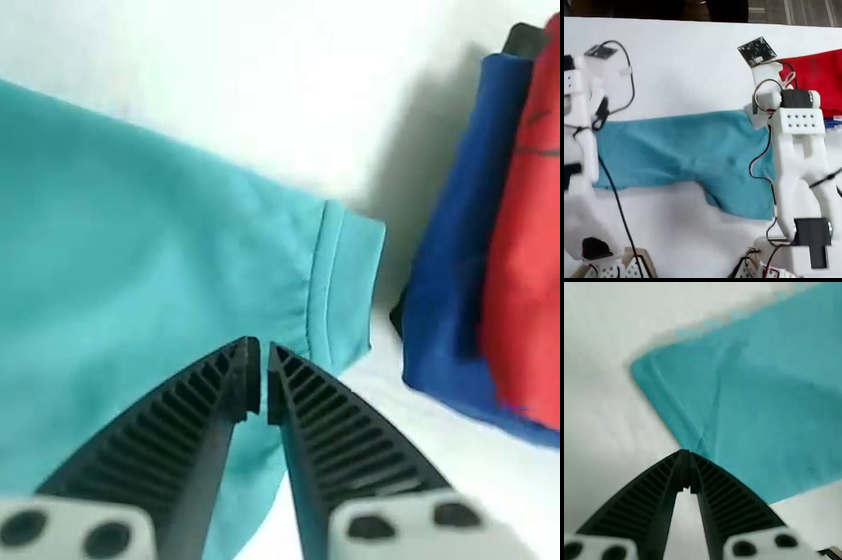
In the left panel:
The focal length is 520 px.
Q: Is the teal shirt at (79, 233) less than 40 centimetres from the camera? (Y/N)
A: Y
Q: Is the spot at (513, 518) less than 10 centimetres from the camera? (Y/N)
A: N
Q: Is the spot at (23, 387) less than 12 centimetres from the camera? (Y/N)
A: N
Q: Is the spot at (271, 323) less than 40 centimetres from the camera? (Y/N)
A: Y
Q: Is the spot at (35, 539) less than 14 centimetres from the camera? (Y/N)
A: Y
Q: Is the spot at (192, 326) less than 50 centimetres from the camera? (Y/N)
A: Y
